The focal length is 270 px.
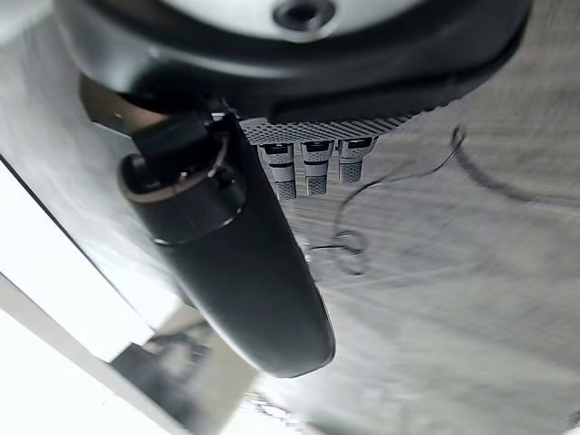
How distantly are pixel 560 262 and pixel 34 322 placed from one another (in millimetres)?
1363

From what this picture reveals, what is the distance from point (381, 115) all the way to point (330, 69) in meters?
0.020

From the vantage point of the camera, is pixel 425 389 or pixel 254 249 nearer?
pixel 254 249

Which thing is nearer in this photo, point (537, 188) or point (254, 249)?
point (254, 249)

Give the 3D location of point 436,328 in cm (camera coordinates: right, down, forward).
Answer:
(50.8, 35.5, 95.2)

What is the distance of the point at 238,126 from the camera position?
0.201 ft

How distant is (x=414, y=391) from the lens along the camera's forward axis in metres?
1.262

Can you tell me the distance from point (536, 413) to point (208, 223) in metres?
1.397

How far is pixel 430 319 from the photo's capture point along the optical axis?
94.2 centimetres

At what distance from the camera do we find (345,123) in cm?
7.4

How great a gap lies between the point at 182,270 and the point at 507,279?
888mm

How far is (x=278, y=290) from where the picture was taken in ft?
0.238

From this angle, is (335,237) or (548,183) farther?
(335,237)

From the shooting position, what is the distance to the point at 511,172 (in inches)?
22.46

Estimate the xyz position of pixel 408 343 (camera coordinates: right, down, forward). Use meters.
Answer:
(0.464, 0.458, 1.076)

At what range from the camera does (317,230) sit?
962 millimetres

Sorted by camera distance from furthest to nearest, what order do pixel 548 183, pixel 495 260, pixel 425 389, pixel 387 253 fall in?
pixel 425 389 → pixel 387 253 → pixel 495 260 → pixel 548 183

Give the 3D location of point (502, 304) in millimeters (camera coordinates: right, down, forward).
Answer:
(593, 220, 765)

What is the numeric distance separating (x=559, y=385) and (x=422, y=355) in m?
0.399

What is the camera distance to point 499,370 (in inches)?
35.81

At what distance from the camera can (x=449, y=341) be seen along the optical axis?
956mm

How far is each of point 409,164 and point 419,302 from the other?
50.4cm

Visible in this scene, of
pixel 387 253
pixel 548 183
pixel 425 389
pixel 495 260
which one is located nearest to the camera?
pixel 548 183
